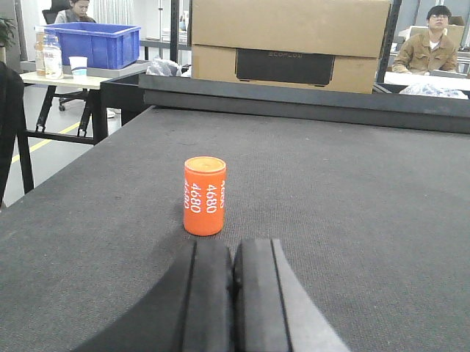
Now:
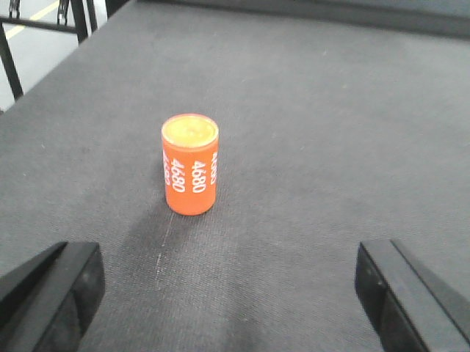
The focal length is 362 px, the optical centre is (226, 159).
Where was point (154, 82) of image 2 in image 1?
[170, 157]
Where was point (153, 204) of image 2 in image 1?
[173, 229]
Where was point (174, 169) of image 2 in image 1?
[193, 191]
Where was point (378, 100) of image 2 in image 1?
[352, 168]
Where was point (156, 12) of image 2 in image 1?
[170, 115]
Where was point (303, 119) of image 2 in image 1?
[291, 179]
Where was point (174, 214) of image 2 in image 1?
[190, 235]
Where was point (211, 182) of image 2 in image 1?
[221, 206]
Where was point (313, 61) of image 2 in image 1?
[298, 144]
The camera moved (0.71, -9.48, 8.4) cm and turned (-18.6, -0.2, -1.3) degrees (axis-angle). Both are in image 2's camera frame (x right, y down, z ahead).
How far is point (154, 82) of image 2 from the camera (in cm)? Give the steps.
In image 1: (170, 157)
Lens distortion: small
Without the rotation = (170, 157) rotated by (18.6, 0.2, 1.3) degrees = (170, 34)
Shift in y = 34 − 82 = -48 px
Pixels from centre = 34 − 159 = -125 px
Depth = (focal length × move down − pixels from centre × move ahead) ÷ shift = (362 × (-9.48) − (-125) × 8.4) ÷ (-48) = (-3431.76 − (-1050)) ÷ (-48) = -2381.76 ÷ (-48) = 49.6 cm
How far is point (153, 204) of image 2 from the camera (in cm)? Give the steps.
In image 1: (173, 229)
Lens distortion: small
Without the rotation = (173, 229) rotated by (18.6, 0.2, 1.3) degrees = (175, 109)
Shift in y = 109 − 204 = -95 px
Pixels from centre = 109 − 159 = -50 px
Depth = (focal length × move down − pixels from centre × move ahead) ÷ shift = (362 × (-9.48) − (-50) × 8.4) ÷ (-95) = (-3431.76 − (-420)) ÷ (-95) = -3011.76 ÷ (-95) = 31.7 cm
